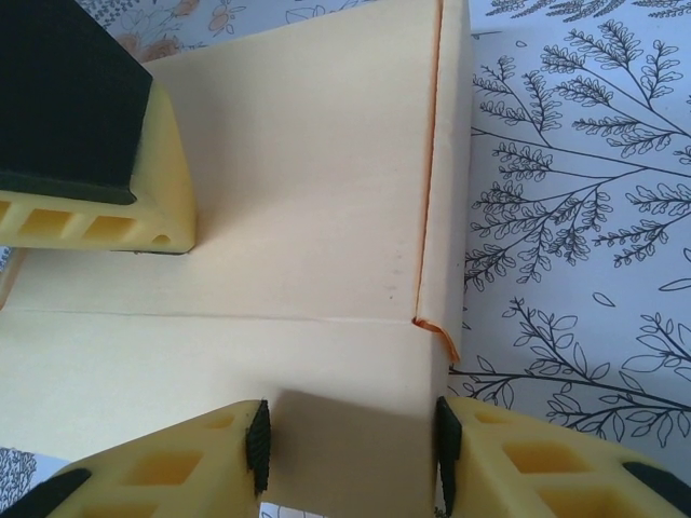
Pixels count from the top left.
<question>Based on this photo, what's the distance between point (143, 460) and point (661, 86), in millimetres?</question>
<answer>166 millimetres.</answer>
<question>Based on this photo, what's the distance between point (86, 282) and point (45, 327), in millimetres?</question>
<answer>20 millimetres.</answer>
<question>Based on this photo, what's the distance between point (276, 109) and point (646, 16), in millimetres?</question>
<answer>126 millimetres.</answer>
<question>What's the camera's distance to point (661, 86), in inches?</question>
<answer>5.0 inches.</answer>
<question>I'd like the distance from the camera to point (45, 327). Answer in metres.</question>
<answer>0.133 metres.</answer>
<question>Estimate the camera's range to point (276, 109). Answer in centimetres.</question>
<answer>12.6 centimetres.</answer>
